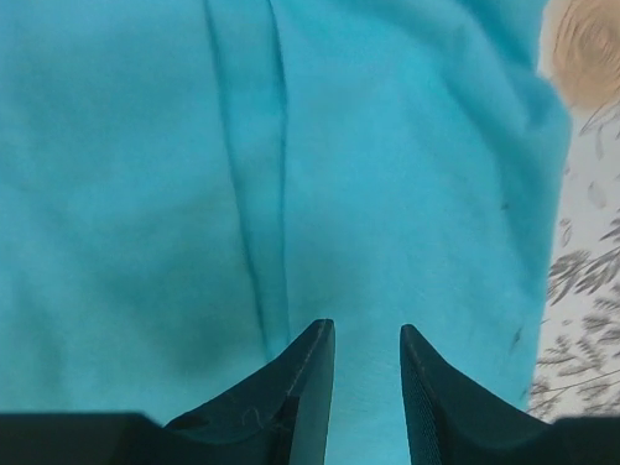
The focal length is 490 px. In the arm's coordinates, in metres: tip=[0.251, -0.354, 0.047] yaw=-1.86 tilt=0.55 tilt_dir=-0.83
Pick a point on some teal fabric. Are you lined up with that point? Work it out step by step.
Teal fabric: pixel (230, 160)
Spot straight below the gripper: (341, 297)
Gap right in the picture ≈ -0.033 m
Gap up in the picture ≈ 0.051 m
Picture right, in the arm's axes = (cos(yaw), sin(yaw)) = (cos(-1.86), sin(-1.86)) = (-0.285, -0.958)
Picture up, in the arm's axes = (-sin(yaw), cos(yaw)) = (0.958, -0.285)
Move = gap right × picture right + gap up × picture up = -0.033 × (-0.285, -0.958) + 0.051 × (0.958, -0.285) = (0.058, 0.017) m
New position = tip + move = (0.251, -0.354) + (0.058, 0.017) = (0.309, -0.337) m
Length of the move = √(0.058² + 0.017²) = 0.060 m
Lined up (within 0.02 m)? 0.060 ≥ 0.02, so no
